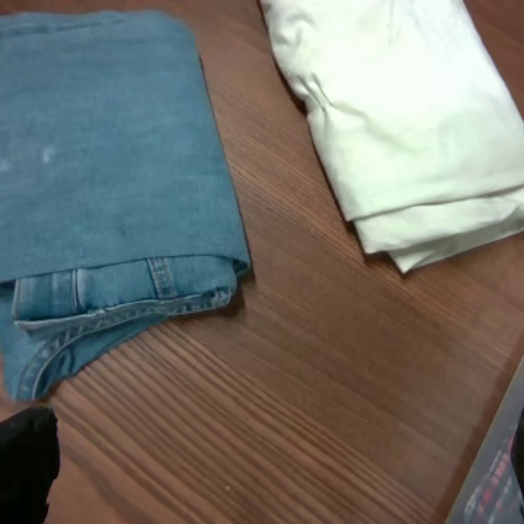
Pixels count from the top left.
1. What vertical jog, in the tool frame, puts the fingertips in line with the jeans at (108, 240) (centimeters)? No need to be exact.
5 cm down
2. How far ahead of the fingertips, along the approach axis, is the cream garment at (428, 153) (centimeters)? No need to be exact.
about 29 cm
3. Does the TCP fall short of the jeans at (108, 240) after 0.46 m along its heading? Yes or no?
no
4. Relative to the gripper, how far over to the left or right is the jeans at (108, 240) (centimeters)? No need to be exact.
12 cm to the left
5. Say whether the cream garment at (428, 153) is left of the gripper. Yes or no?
no
